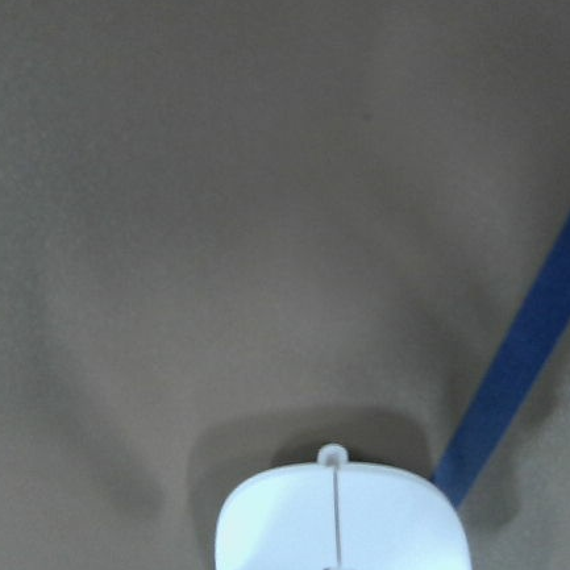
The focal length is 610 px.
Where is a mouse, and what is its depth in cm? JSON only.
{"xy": [337, 535], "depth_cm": 12.6}
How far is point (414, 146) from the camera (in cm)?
9.6
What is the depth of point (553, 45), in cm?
8.7
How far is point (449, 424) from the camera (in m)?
0.129
